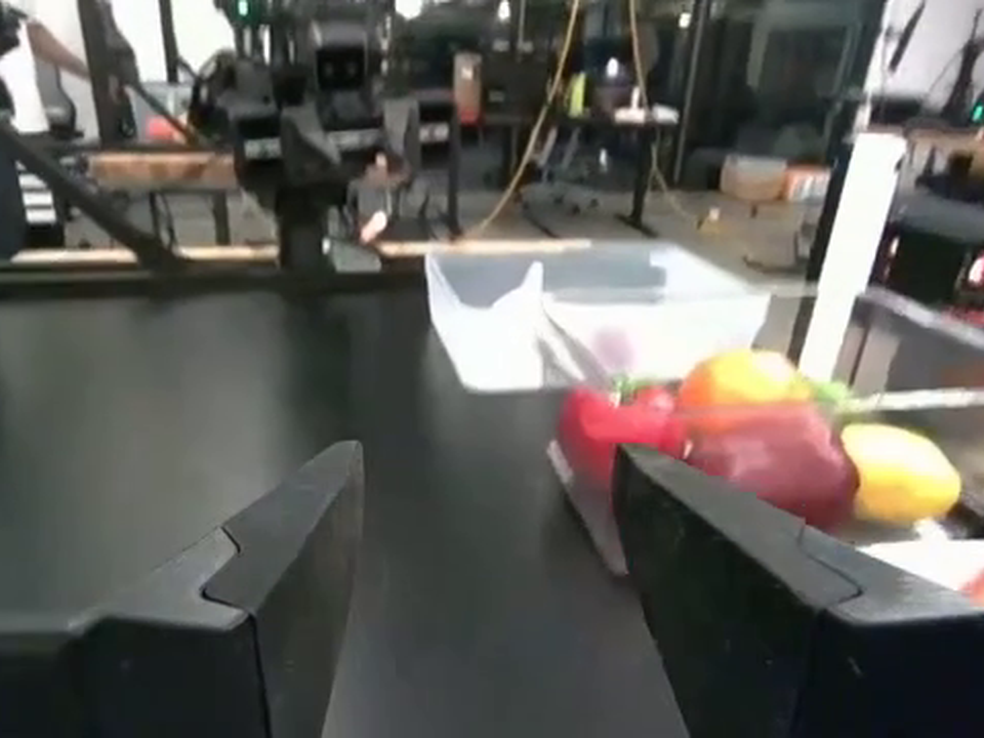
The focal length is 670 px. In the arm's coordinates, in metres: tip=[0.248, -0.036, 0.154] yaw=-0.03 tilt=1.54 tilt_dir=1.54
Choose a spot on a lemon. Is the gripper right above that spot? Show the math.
Lemon: at (907, 493)
Spot straight below the gripper: below the image
Error right in the image: about 0.237 m
Error up in the image: about 0.198 m
Image right, in the arm's axes = (cos(yaw), sin(yaw)) = (cos(-0.03), sin(-0.03)) = (1.000, -0.030)
Image up, in the arm's axes = (-sin(yaw), cos(yaw)) = (0.030, 1.000)
Move = error right * image right + error up * image up = 0.237 * (1.000, -0.030) + 0.198 * (0.030, 1.000) = (0.243, 0.191) m
New position = tip + move = (0.248, -0.036) + (0.243, 0.191) = (0.491, 0.155) m
Distance to move = sqrt(0.243^2 + 0.191^2) = 0.309 m
Lined up (within 0.02 m)? 0.309 >= 0.02, so no
